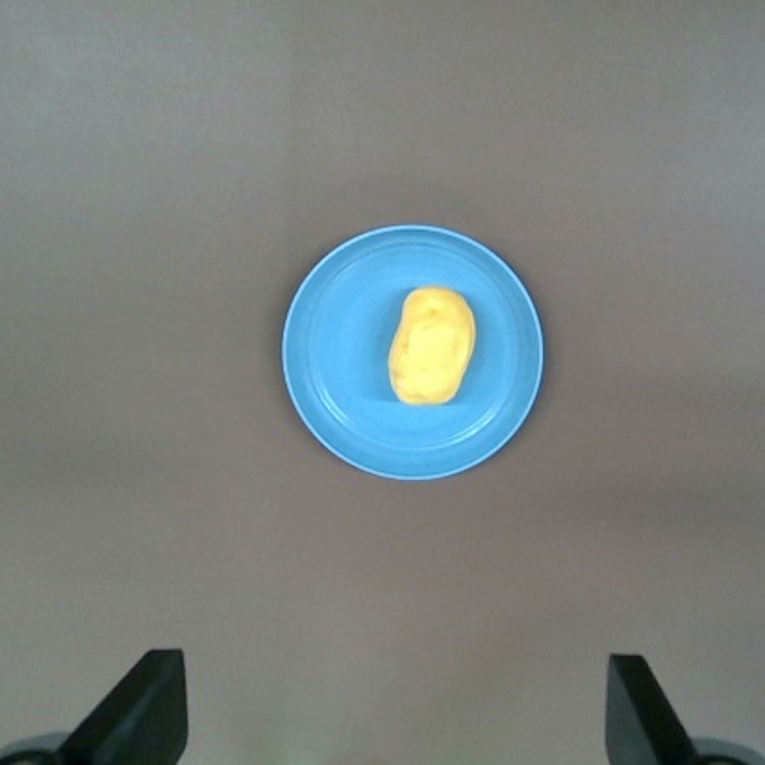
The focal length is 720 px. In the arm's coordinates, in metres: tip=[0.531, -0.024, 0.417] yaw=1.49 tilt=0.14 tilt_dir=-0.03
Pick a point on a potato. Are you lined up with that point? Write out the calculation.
Potato: pixel (432, 349)
Where the gripper would land: (426, 362)
Offset right in the picture ~ 0.005 m
Offset up in the picture ~ 0.009 m
Picture right, in the arm's axes = (cos(yaw), sin(yaw)) = (cos(1.49), sin(1.49)) = (0.081, 0.997)
Picture up, in the arm's axes = (-sin(yaw), cos(yaw)) = (-0.997, 0.081)
Move = offset right * picture right + offset up * picture up = 0.005 * (0.081, 0.997) + 0.009 * (-0.997, 0.081) = (-0.009, 0.006) m
Goal = tip + move = (0.531, -0.024) + (-0.009, 0.006) = (0.522, -0.018) m
Distance to move = sqrt((-0.009)**2 + 0.006**2) = 0.011 m
Lined up (within 0.02 m)? 0.011 < 0.02, so yes
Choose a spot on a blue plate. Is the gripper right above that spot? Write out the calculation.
Blue plate: pixel (345, 312)
Where the gripper would land: (426, 362)
Offset right in the picture ~ -0.062 m
Offset up in the picture ~ 0.031 m
Picture right, in the arm's axes = (cos(yaw), sin(yaw)) = (cos(1.49), sin(1.49)) = (0.081, 0.997)
Picture up, in the arm's axes = (-sin(yaw), cos(yaw)) = (-0.997, 0.081)
Move = offset right * picture right + offset up * picture up = -0.062 * (0.081, 0.997) + 0.031 * (-0.997, 0.081) = (-0.036, -0.059) m
Goal = tip + move = (0.531, -0.024) + (-0.036, -0.059) = (0.495, -0.083) m
Distance to move = sqrt((-0.036)**2 + (-0.059)**2) = 0.069 m
Lined up (within 0.02 m)? 0.069 >= 0.02, so no
